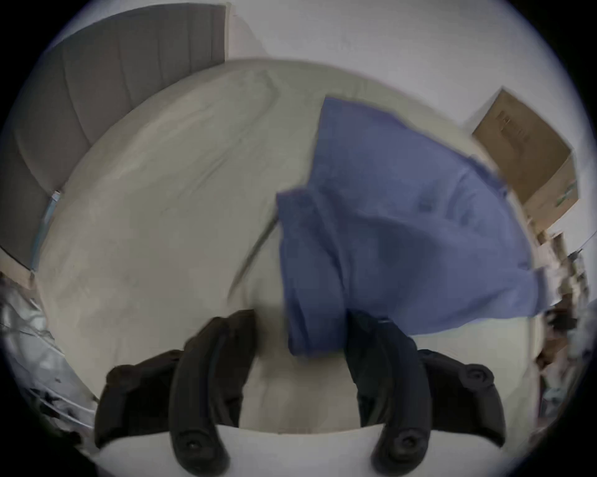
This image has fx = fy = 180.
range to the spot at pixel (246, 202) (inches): 5.0
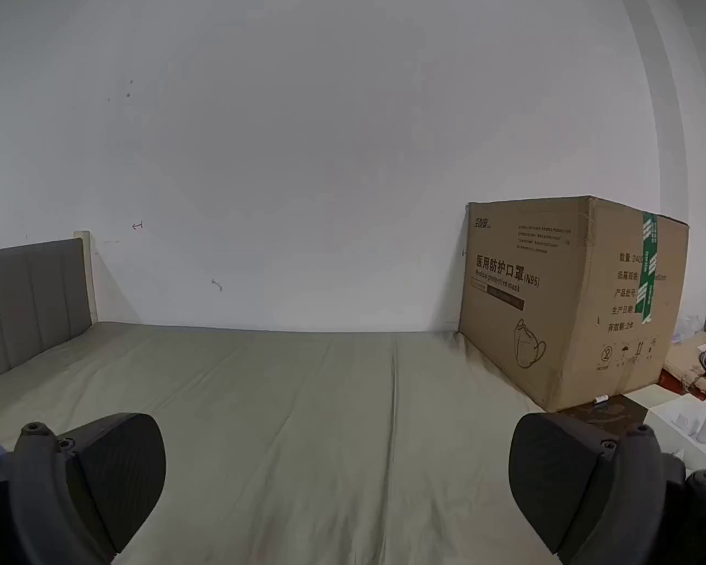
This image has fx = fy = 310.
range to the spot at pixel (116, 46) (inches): 31.4
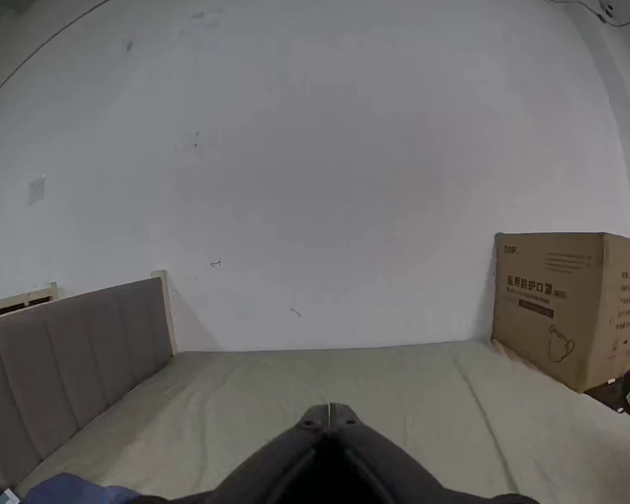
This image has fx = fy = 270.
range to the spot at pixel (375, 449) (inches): 2.6
